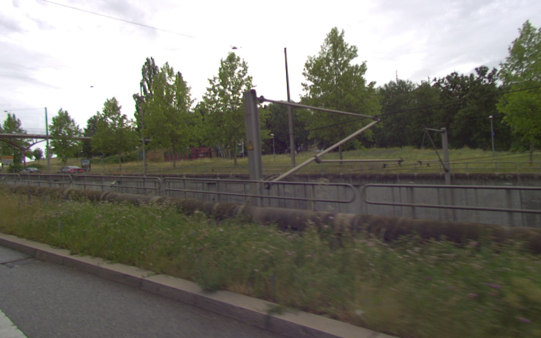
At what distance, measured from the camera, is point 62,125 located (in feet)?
253

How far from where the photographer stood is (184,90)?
184 feet

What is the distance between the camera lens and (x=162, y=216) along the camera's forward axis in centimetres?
792

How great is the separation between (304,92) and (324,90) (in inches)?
199

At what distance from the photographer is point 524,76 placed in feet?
87.9

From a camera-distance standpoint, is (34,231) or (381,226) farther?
(381,226)

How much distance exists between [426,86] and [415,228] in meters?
49.2

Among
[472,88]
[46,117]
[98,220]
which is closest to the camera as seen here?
[98,220]

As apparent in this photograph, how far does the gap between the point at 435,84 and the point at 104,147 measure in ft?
165

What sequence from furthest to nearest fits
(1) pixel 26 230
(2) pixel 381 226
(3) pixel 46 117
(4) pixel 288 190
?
(3) pixel 46 117 > (4) pixel 288 190 > (2) pixel 381 226 > (1) pixel 26 230

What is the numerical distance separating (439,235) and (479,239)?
1.60 meters

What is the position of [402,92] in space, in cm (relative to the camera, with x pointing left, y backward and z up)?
(-2165, -6423, 1227)

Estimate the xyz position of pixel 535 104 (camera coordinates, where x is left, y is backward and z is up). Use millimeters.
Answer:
(-16670, -24159, 3951)

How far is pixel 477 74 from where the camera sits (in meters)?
49.3

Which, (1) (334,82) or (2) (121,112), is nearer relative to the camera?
(1) (334,82)

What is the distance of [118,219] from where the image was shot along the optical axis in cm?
806

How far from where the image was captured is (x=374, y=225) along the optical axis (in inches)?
751

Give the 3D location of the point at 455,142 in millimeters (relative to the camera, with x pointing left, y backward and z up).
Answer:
(-25841, -54324, 3624)

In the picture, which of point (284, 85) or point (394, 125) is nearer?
point (284, 85)

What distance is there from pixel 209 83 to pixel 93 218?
126ft

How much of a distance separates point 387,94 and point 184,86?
34.2 meters

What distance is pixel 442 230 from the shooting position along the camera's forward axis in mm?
17170

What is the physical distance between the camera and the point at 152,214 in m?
8.02
